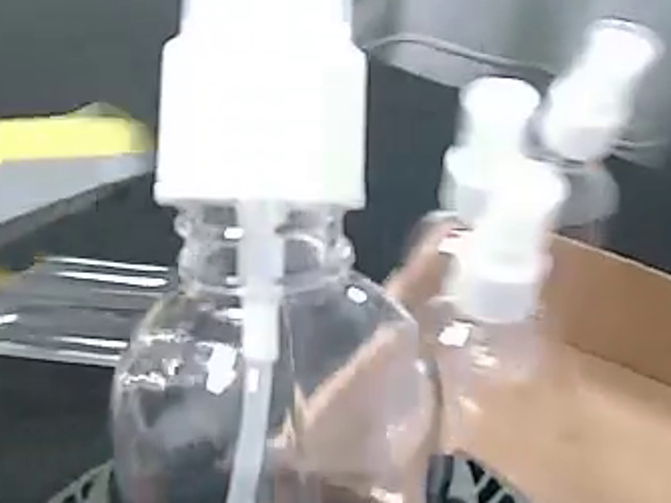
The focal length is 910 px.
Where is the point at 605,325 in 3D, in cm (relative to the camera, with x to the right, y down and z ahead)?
(10.7, 3.0, 36.6)

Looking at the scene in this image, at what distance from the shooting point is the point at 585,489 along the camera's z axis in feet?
1.06

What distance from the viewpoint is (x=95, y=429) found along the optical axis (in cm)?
32.1

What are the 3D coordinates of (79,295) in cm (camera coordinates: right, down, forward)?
(-9.8, 1.7, 34.3)

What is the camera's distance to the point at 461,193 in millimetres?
283

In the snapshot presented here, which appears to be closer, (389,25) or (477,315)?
(477,315)

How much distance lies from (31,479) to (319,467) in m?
0.23

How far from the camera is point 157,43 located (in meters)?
0.52

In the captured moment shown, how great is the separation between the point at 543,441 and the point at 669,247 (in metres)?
0.14

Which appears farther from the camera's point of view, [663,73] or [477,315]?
[663,73]

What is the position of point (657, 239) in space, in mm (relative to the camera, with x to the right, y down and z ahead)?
(149, -5, 436)

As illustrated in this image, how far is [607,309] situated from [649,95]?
327mm

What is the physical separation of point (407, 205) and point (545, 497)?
16.3 centimetres

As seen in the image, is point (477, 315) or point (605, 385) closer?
point (477, 315)

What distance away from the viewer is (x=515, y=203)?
23.2 cm

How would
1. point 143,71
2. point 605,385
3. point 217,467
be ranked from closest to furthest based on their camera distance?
1. point 217,467
2. point 605,385
3. point 143,71

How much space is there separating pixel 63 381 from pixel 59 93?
0.20 meters

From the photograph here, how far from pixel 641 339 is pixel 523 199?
0.16 meters

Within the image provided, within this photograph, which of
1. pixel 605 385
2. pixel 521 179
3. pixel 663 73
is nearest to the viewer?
pixel 521 179

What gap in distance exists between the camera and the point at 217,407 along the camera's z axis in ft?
0.34

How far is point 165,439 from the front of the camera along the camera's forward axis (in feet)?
0.35

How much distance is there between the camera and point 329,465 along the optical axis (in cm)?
10.7

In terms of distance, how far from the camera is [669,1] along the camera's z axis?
607 millimetres
